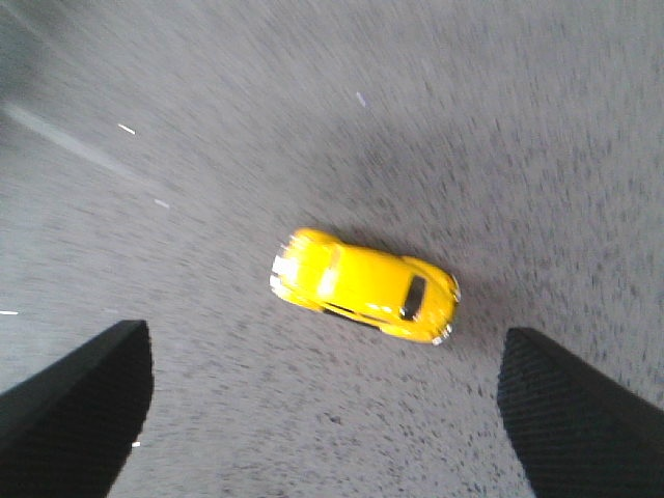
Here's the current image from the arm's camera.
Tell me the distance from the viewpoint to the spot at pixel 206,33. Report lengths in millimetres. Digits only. 404
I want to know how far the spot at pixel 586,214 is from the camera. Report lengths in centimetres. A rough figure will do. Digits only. 30
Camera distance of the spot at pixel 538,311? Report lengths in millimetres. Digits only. 291
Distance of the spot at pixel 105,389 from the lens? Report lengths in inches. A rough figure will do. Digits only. 4
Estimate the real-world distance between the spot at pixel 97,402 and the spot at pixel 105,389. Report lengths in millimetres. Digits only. 3
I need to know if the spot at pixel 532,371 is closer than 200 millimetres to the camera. Yep.
